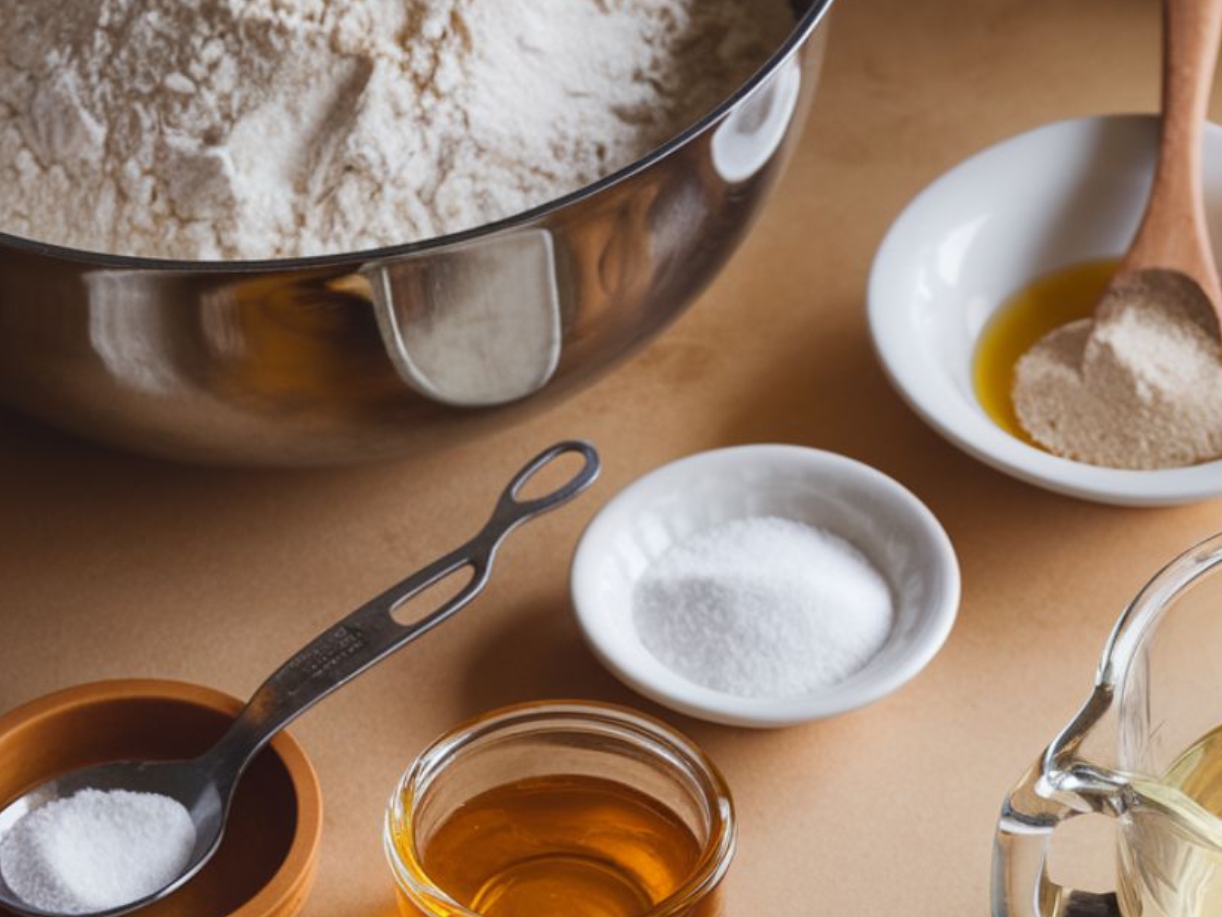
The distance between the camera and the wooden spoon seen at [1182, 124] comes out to 0.88 m.
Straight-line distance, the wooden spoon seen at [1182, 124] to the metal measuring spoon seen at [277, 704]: 0.26 m.
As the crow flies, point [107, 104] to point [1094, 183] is 0.24 m.
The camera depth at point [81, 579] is 0.84 m.
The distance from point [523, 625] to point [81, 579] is 0.10 m.
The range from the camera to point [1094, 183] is 0.90 m.
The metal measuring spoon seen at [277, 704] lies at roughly 0.78 m from the camera.
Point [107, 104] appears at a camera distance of 0.78 m.
